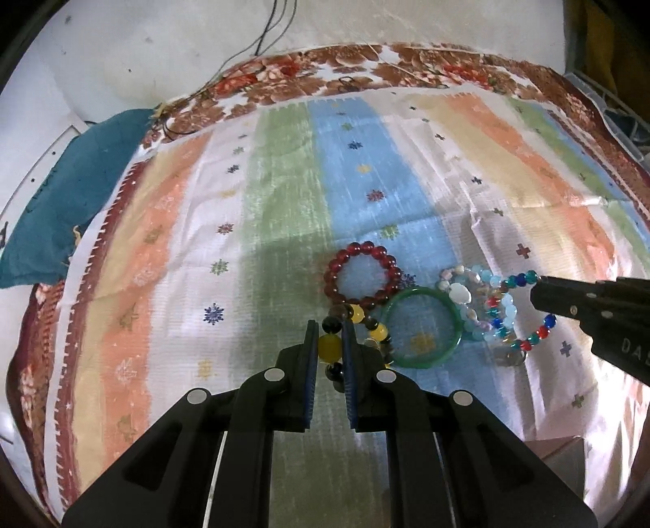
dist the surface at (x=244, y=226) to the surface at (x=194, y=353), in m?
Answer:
0.157m
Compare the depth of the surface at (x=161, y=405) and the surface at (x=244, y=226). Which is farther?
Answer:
The surface at (x=244, y=226)
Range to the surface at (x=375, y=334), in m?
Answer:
0.161m
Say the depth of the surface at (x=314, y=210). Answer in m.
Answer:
0.282m
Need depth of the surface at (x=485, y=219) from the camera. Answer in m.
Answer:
0.238m
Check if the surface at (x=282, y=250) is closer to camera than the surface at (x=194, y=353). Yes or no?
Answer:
No
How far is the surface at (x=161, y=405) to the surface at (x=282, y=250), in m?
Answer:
0.207m
